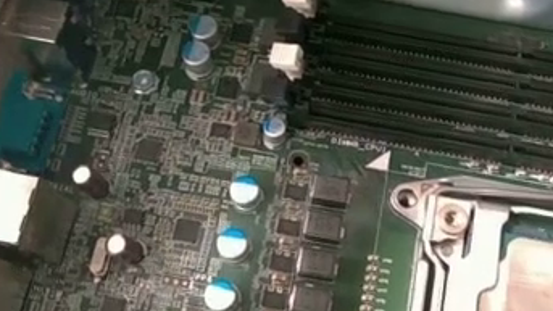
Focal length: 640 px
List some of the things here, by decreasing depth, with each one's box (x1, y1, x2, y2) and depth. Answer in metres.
blue capacitor: [189, 15, 219, 48]; 0.187 m
blue capacitor: [181, 40, 214, 81]; 0.184 m
blue capacitor: [261, 113, 287, 150]; 0.179 m
blue capacitor: [229, 174, 263, 211]; 0.172 m
blue capacitor: [216, 226, 250, 261]; 0.167 m

